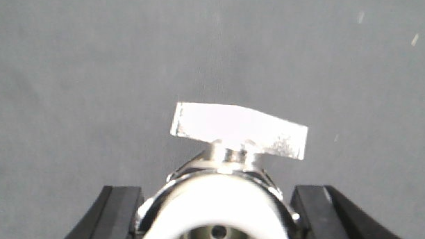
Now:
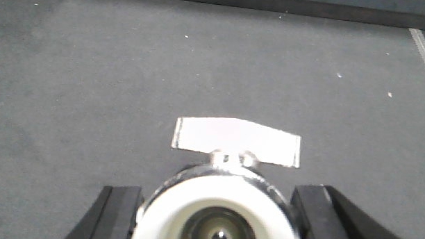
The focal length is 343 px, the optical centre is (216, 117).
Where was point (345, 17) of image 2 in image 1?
out of view
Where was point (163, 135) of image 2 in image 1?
[169, 84]
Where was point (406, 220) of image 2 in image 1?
[419, 176]
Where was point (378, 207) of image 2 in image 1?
[391, 162]
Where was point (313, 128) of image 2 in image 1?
[329, 77]
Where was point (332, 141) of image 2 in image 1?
[348, 92]
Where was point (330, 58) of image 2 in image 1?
out of view
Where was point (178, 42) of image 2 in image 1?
out of view
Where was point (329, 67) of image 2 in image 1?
[350, 9]
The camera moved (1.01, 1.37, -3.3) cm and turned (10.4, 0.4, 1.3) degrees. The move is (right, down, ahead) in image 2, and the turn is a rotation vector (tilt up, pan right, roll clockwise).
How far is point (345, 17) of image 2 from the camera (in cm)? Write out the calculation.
Same point in image 1: out of view, so can't triangulate
Depth by eye ≈ 77.1 cm
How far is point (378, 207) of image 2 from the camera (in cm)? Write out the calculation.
Same point in image 1: (391, 162)
Lens distortion: small
With the camera's turn undone = (391, 162) rotated by (-10.4, -0.4, -1.3) degrees = (397, 223)
Disparity in x = 397 - 378 = 19 px
Pixels from centre = 397 - 216 = 181 px
Depth = (focal length * move right - pixels from centre * move ahead) / disparity = (343 * 1.01 - 181 * (-3.3)) / 19 = (346.43 - (-597.3)) / 19 = 943.73 / 19 = 49.7 cm
